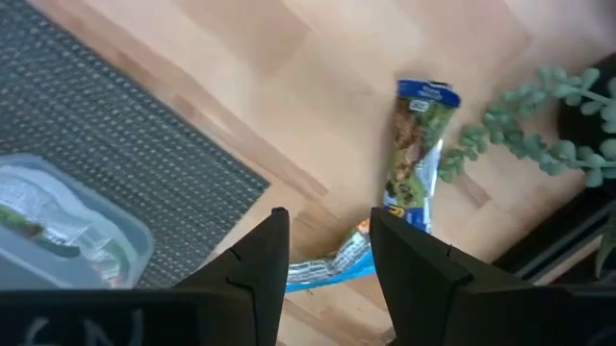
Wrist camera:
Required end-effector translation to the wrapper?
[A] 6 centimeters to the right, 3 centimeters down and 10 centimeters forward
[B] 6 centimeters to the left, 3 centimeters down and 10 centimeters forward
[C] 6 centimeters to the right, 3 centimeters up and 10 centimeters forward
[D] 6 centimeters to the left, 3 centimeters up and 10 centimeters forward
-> [C] 6 centimeters to the right, 3 centimeters up and 10 centimeters forward
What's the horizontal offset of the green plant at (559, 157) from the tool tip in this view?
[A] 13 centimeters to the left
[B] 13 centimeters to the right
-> [B] 13 centimeters to the right
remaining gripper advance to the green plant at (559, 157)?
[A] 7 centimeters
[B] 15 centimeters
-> [A] 7 centimeters
